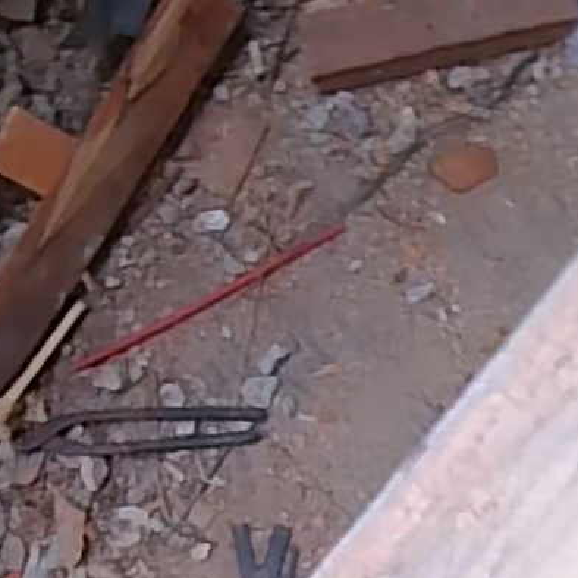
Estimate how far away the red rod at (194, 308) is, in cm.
89.5
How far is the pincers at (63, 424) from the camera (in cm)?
88.6
